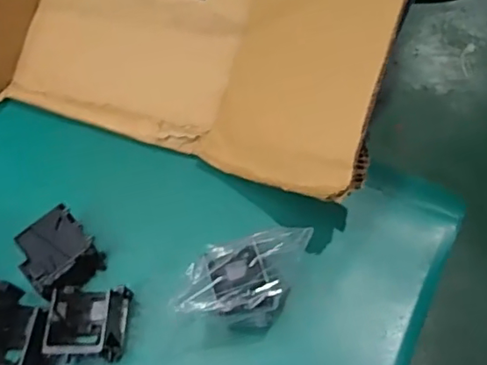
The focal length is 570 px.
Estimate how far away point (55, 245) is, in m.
0.565
